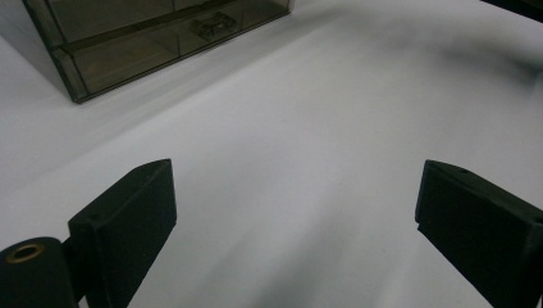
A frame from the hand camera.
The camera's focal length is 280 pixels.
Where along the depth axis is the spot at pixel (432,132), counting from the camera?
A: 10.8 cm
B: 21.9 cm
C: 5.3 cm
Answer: B: 21.9 cm
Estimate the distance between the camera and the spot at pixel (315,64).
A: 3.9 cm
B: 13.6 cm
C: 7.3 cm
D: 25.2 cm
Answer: D: 25.2 cm
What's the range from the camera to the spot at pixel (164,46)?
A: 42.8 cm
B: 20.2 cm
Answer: B: 20.2 cm
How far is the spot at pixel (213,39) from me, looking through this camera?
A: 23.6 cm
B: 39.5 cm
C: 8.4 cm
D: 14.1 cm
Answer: A: 23.6 cm
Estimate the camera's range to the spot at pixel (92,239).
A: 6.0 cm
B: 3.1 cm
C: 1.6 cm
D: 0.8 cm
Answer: A: 6.0 cm
